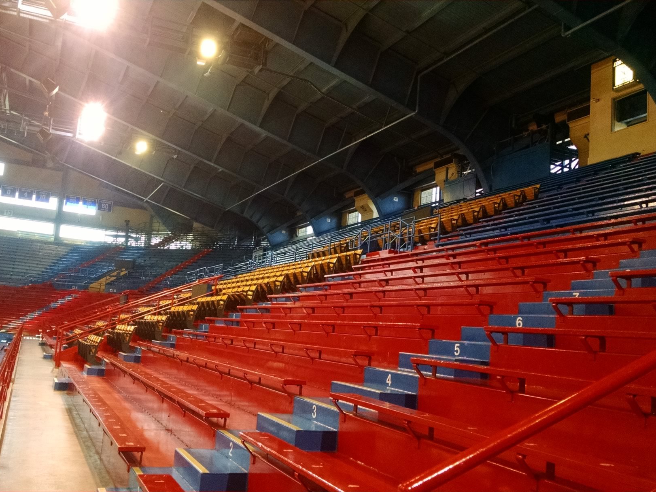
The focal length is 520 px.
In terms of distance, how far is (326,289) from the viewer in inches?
373

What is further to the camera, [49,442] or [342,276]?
[342,276]

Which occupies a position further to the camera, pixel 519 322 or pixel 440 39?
pixel 440 39

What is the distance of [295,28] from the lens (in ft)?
34.7

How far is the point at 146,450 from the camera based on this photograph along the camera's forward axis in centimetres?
525

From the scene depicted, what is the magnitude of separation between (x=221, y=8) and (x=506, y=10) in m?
5.37

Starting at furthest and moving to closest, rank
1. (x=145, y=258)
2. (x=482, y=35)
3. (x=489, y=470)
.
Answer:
(x=145, y=258)
(x=482, y=35)
(x=489, y=470)

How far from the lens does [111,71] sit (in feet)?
47.3

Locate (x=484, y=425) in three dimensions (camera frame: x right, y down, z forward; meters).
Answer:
(0.90, 1.04, 3.08)

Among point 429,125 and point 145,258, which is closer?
point 429,125

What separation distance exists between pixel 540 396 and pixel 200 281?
41.7ft

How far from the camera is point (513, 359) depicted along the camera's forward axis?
357 centimetres

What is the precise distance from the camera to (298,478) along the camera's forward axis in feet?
9.36

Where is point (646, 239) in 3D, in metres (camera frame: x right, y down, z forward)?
(3.22, -0.06, 5.51)

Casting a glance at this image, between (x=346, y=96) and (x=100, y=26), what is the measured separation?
243 inches

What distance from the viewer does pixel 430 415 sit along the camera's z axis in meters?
2.98

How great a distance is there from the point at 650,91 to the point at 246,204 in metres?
14.6

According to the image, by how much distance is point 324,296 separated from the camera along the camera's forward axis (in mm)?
8784

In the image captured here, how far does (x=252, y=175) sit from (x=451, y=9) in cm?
949

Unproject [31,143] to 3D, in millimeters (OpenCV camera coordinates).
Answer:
(-14713, -5112, 24761)

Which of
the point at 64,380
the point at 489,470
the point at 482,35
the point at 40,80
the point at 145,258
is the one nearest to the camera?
the point at 489,470

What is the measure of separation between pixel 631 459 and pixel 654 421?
0.19 meters

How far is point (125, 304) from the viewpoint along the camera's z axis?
46.2 ft
